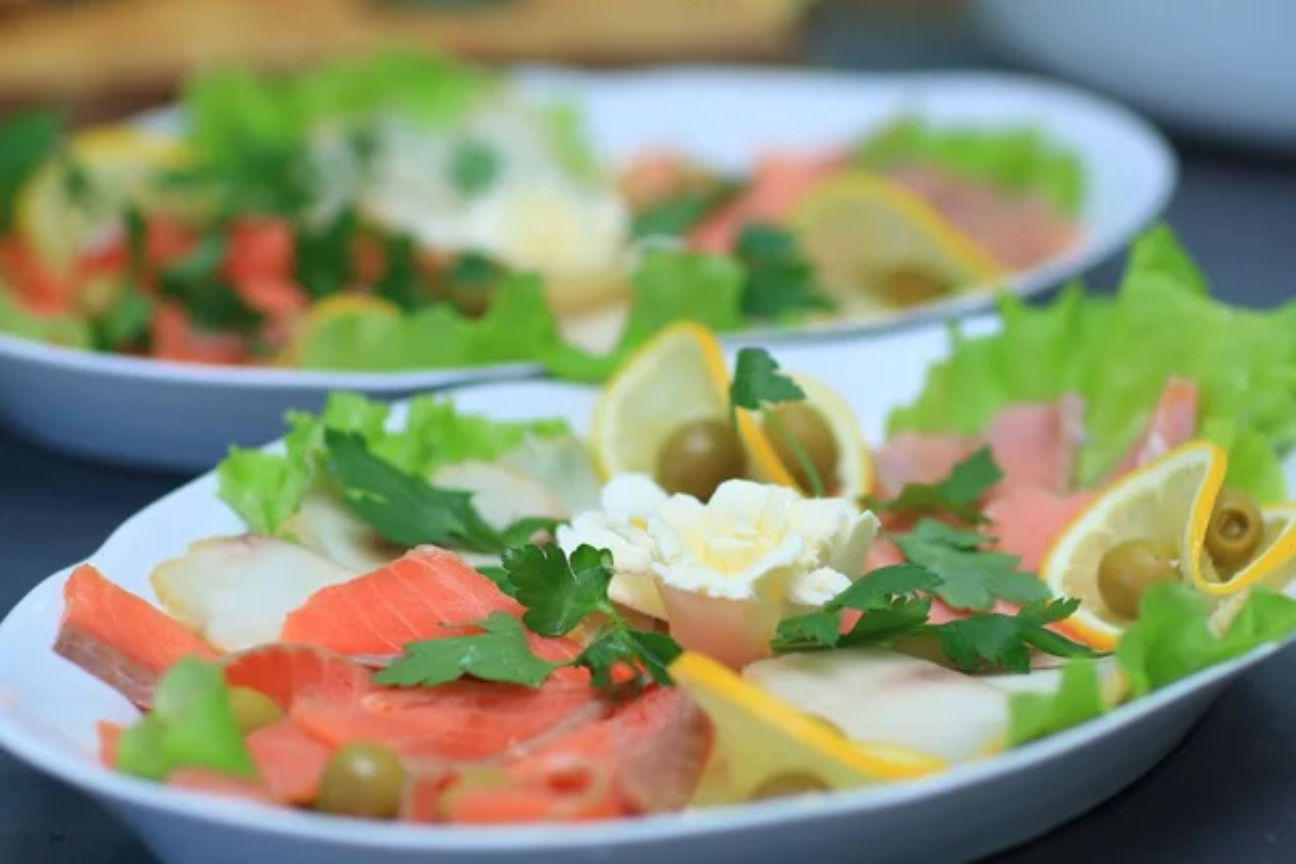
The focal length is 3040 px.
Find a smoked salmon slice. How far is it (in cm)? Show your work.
Pixel: (450, 718)
Edge pixels: (294, 722), (603, 709)
Size in the image = √((603 - 294)² + (722 - 709)²) = 309 px
Real size ≈ 6.7 cm
Depth = focal length · real size / size in the image = 3040 · 6.7 / 309 = 65.9 cm
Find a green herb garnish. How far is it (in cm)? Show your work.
Pixel: (908, 621)
Edge pixels: (787, 621), (1094, 655)
Size in the image = √((1094 - 787)² + (655 - 621)²) = 309 px
Real size ≈ 7.0 cm
Depth = focal length · real size / size in the image = 3040 · 7.0 / 309 = 68.9 cm
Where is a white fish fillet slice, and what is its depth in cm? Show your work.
Pixel: (891, 700)
Edge pixels: (746, 668), (1005, 726)
Size in the image = √((1005 - 746)² + (726 - 668)²) = 265 px
Real size ≈ 5.8 cm
Depth = focal length · real size / size in the image = 3040 · 5.8 / 265 = 66.5 cm
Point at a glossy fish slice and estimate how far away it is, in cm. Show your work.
Pixel: (119, 636)
Edge pixels: (63, 599), (214, 657)
Size in the image = √((214 - 63)² + (657 - 599)²) = 162 px
Real size ≈ 3.6 cm
Depth = focal length · real size / size in the image = 3040 · 3.6 / 162 = 67.6 cm
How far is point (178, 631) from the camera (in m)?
0.692
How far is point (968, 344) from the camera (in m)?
0.864
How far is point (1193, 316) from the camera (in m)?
0.828
